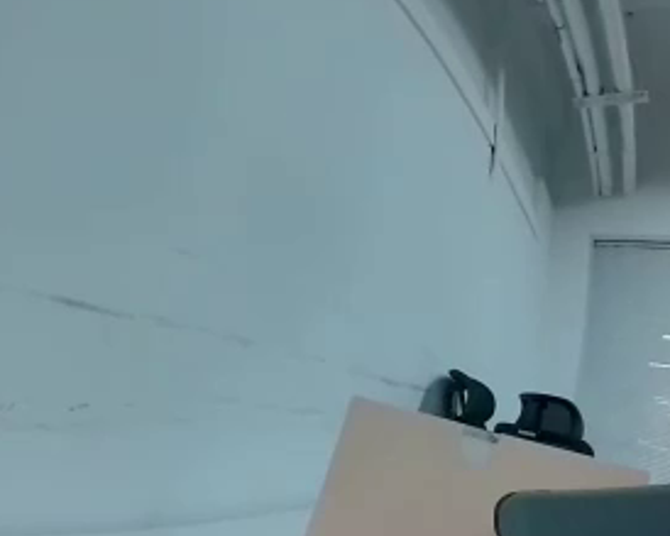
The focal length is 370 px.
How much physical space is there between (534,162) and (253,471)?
267.1cm

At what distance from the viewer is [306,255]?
0.752 meters

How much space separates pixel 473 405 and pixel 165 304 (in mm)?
1025

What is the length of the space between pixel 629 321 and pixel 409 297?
88.89 inches

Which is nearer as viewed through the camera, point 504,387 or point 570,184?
point 504,387

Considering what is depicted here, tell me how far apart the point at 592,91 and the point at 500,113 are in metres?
0.648

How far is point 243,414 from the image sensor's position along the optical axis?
59.0 cm

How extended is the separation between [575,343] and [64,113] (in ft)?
9.596

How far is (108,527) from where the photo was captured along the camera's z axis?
0.380m

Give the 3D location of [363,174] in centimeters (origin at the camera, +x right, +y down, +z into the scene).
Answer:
(6.7, -22.6, 92.3)

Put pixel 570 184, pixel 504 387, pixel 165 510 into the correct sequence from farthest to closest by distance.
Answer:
pixel 570 184 > pixel 504 387 > pixel 165 510

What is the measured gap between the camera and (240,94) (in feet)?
2.192

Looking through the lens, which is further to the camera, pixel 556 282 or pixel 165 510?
pixel 556 282

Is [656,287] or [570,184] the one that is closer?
[656,287]

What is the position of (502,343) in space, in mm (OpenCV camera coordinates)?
(836, 344, 1727)

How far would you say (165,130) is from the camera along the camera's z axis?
550 mm

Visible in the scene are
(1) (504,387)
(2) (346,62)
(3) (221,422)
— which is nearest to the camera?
(3) (221,422)

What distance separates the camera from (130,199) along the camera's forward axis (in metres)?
0.498

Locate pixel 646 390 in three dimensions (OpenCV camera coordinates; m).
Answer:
(2.142, 0.684, 1.996)

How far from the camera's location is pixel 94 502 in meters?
0.377

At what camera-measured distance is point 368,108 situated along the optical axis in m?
0.968

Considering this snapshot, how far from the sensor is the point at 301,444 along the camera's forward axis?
684mm

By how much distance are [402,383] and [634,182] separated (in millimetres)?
2813
